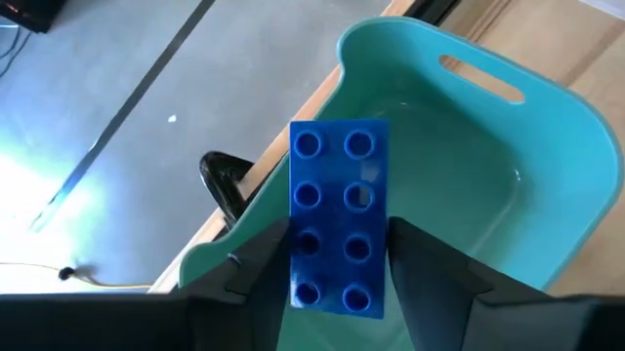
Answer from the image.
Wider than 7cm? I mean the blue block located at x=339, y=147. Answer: no
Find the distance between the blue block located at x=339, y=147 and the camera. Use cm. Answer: 9.9
